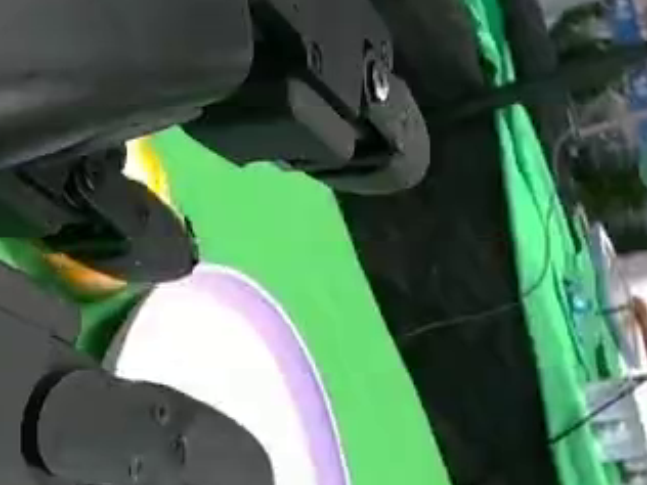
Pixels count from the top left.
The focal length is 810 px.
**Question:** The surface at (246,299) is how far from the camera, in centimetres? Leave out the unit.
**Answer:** 35.5

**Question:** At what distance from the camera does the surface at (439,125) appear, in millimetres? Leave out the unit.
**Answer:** 880

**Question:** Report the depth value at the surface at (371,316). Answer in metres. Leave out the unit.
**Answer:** 0.581

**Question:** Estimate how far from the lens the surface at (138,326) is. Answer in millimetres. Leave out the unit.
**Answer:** 270

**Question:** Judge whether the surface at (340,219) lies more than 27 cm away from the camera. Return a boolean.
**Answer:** true

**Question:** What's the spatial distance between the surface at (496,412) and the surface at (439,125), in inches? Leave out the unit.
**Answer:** 13.8

